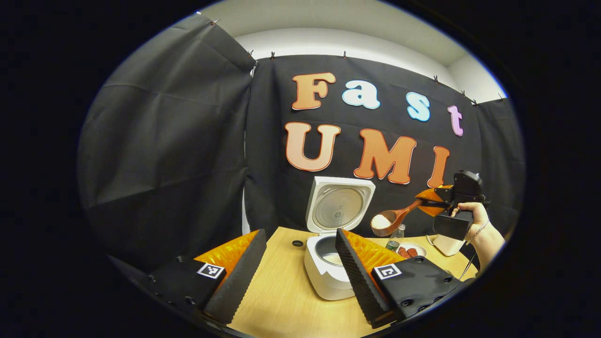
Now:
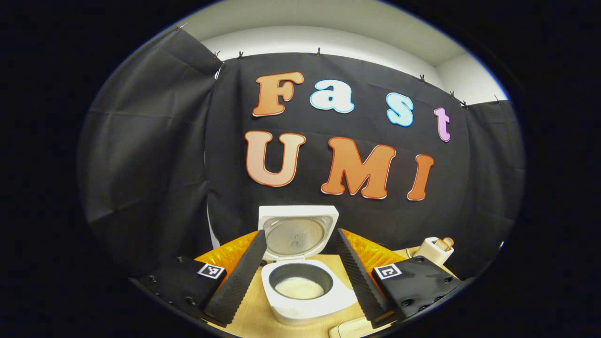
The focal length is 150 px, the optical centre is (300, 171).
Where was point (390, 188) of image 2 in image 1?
[413, 175]
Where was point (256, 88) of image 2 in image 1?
[293, 86]
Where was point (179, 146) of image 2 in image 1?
[223, 133]
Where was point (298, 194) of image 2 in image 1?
hidden
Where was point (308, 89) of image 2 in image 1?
[340, 88]
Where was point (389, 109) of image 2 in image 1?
[409, 106]
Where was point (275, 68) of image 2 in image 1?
[308, 68]
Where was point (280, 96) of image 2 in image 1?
[315, 92]
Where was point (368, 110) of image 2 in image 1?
[392, 106]
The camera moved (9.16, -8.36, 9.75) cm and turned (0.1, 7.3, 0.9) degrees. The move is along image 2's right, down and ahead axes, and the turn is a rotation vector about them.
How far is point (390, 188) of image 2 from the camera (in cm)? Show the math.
Match in image 1: (413, 175)
Lens distortion: too large to triangulate
Depth ≈ 69.0 cm
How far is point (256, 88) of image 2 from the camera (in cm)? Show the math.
Match in image 1: (293, 86)
Lens distortion: too large to triangulate
Depth ≈ 71.2 cm
